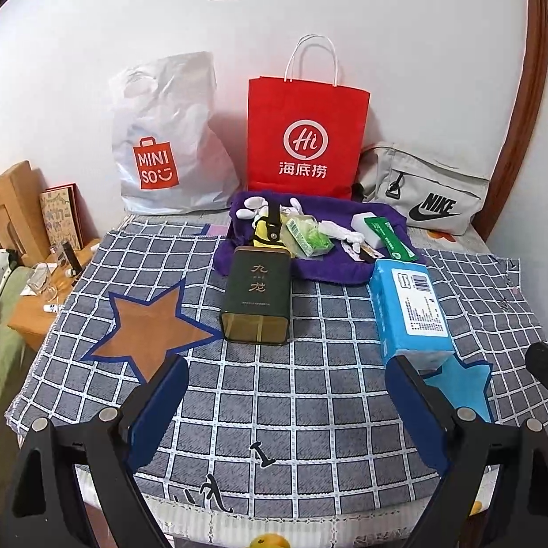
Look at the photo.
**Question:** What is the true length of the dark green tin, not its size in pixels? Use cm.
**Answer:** 13.1

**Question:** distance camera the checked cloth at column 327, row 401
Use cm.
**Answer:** 29.3

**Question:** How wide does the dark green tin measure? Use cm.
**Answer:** 7.7

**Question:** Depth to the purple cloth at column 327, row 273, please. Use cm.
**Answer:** 40.6

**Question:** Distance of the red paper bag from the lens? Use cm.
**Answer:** 46.8

